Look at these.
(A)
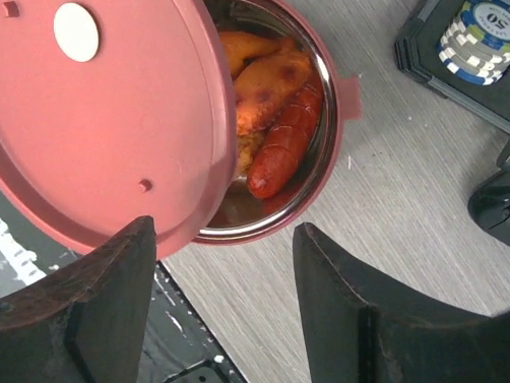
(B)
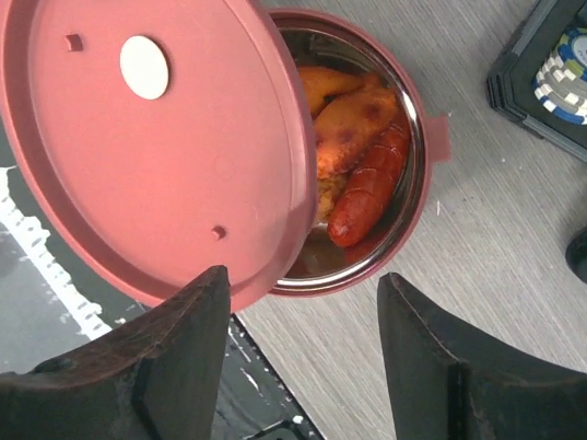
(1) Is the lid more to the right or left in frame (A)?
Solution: left
